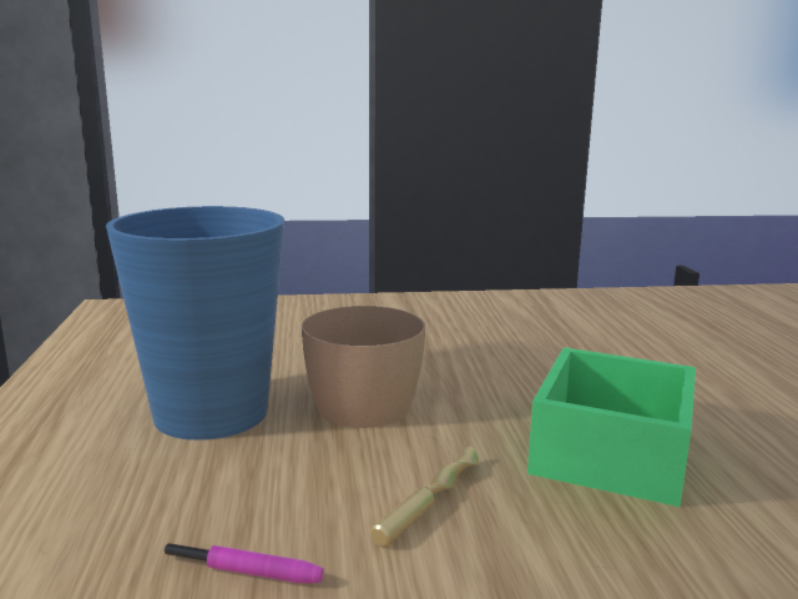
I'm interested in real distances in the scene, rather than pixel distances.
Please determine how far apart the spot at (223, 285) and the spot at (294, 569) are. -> Roughly 0.128m.
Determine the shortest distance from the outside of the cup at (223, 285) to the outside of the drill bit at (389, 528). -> Roughly 0.100m.
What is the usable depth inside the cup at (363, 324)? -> Roughly 0.041m.
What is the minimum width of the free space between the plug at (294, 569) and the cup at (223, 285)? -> Roughly 0.086m.
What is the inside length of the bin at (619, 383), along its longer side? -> Roughly 0.062m.
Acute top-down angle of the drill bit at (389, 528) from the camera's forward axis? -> Roughly 33 deg.
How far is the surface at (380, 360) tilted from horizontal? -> Roughly 87 deg.
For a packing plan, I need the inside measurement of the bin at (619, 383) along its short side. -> Roughly 0.055m.
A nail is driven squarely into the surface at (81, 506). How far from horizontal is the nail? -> Roughly 90 deg.
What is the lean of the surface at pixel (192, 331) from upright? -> Roughly 7 deg.
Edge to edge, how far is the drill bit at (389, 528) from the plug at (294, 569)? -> Roughly 0.026m.
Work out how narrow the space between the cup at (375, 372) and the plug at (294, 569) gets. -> Roughly 0.107m.
